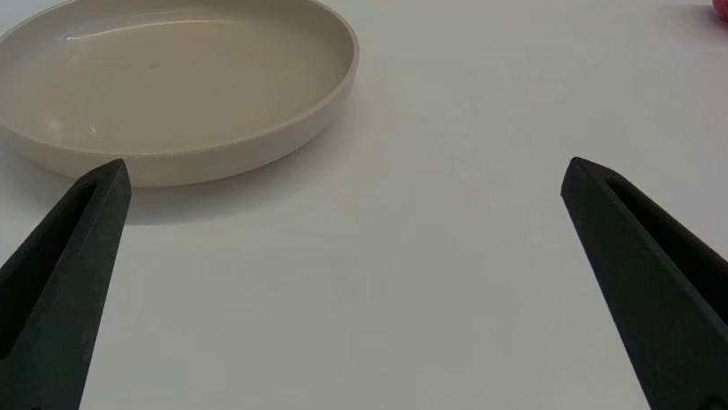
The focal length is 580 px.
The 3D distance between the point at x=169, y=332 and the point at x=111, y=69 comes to 212 mm.
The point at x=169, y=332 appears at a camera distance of 213 mm.
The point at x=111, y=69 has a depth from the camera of 352 mm.
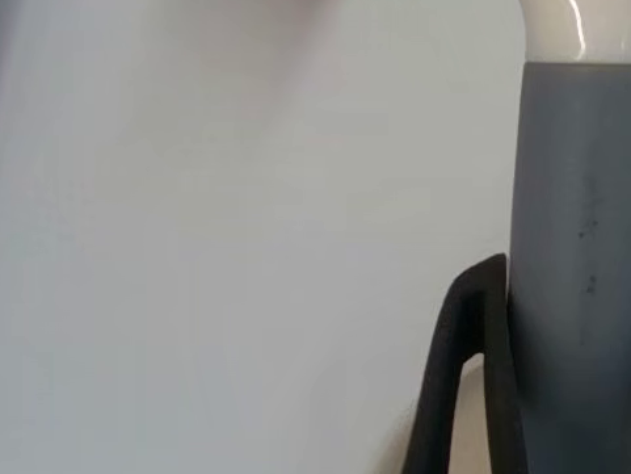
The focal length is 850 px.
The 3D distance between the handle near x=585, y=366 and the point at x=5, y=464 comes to 359 mm.
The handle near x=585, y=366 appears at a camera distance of 103 mm.
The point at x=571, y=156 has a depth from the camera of 101 mm.
